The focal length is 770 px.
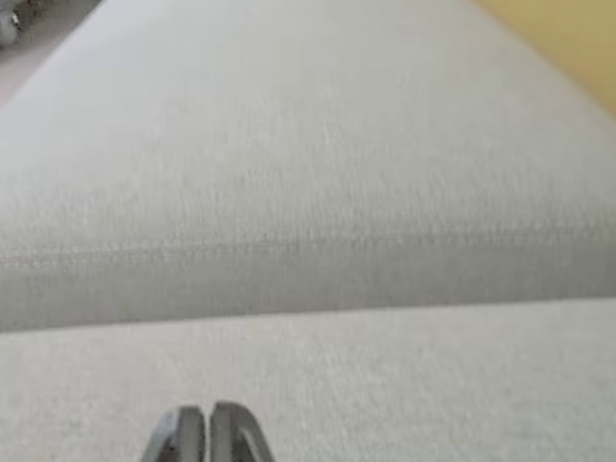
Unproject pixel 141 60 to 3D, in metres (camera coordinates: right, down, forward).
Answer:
(-0.164, -0.165, 0.773)

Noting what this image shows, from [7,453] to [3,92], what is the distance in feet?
6.880

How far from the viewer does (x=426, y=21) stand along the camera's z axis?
2.900ft

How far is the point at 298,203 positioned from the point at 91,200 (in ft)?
0.449

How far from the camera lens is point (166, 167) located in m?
0.533

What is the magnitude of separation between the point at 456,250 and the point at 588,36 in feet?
1.302

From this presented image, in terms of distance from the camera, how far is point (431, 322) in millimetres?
327

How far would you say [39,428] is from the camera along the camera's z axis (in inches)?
9.68

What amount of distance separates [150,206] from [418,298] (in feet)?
0.588

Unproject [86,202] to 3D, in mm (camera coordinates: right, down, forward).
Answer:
(-146, -20, 505)

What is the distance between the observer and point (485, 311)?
0.347 metres

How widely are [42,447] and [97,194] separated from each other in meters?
0.298

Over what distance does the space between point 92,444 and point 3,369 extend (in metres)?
0.073

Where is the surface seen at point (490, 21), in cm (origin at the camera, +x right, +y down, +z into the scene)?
(19.0, -21.8, 90.6)

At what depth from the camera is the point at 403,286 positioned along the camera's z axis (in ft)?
1.571

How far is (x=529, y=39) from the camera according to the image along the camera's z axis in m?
0.968

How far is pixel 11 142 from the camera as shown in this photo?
59.8 cm

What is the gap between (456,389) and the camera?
0.893 ft
